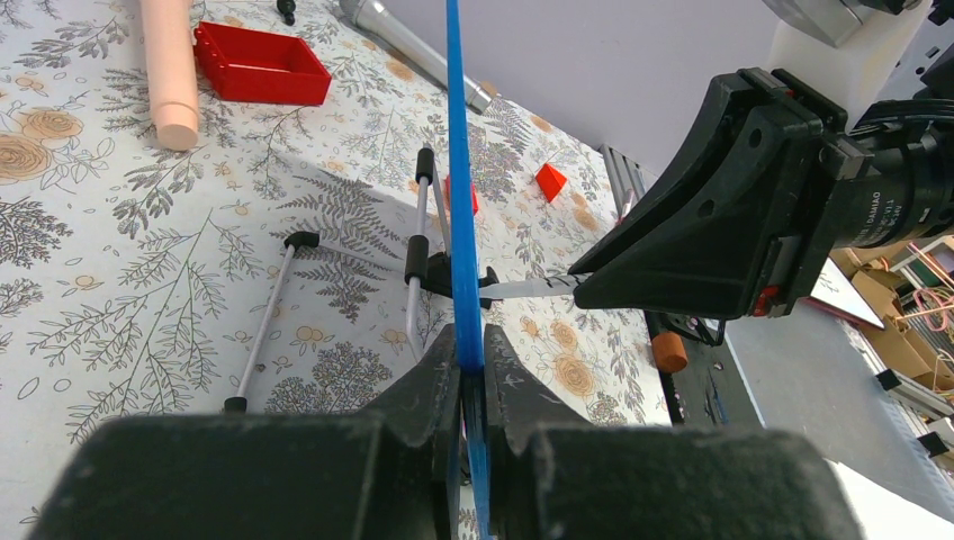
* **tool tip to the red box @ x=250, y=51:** 43.3 cm
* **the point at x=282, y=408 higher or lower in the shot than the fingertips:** Lower
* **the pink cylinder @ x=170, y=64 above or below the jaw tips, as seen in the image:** Above
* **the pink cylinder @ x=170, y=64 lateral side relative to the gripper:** Left
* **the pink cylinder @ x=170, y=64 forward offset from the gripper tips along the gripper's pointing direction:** 26.7 cm
